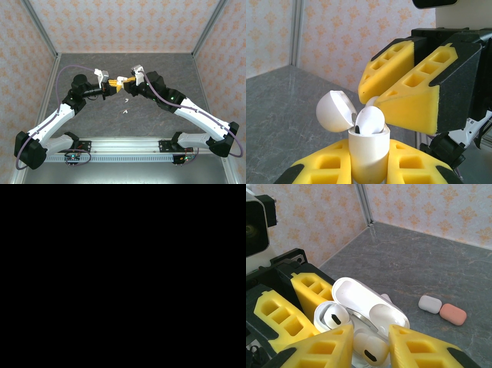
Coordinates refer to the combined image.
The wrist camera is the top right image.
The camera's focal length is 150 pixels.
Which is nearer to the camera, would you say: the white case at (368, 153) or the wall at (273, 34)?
the white case
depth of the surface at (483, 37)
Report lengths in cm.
9.0 cm
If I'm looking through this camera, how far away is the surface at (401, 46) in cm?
12.9 cm
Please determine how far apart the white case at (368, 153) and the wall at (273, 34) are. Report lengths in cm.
77.8 cm
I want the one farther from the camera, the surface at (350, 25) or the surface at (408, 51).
the surface at (350, 25)
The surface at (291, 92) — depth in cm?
61.1 cm
